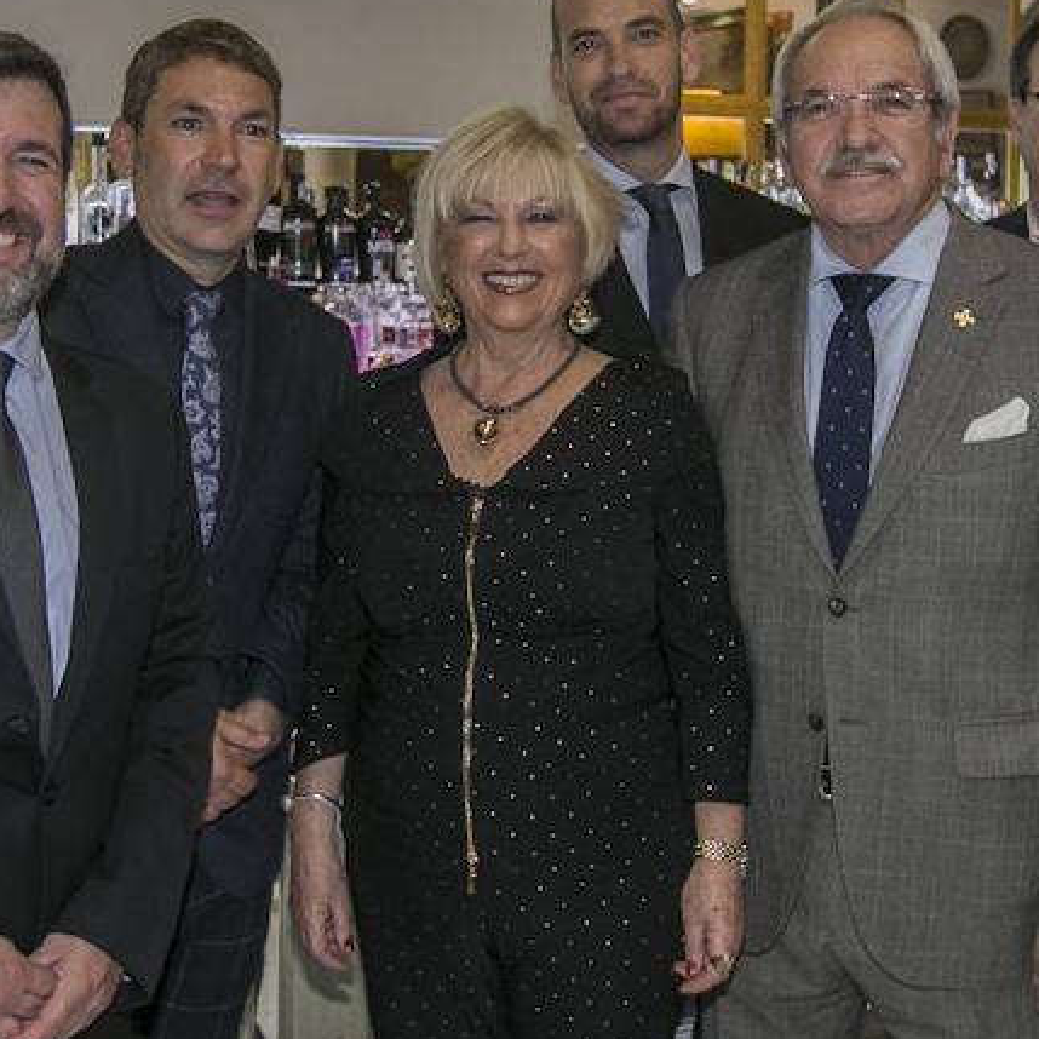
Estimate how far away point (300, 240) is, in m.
3.910
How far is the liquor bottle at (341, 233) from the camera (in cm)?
393.8
